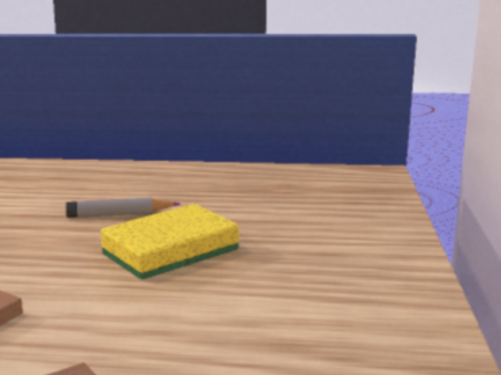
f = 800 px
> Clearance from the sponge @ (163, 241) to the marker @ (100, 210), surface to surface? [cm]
roughly 4 cm
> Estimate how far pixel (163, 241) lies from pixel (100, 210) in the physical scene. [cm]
roughly 13 cm
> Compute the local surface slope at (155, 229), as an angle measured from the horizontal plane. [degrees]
roughly 0 degrees
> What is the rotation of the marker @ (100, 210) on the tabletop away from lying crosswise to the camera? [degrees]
roughly 10 degrees
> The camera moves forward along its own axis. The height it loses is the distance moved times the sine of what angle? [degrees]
roughly 20 degrees
